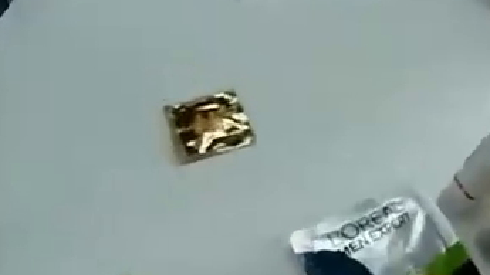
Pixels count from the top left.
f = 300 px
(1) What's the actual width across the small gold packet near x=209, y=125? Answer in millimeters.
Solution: 62
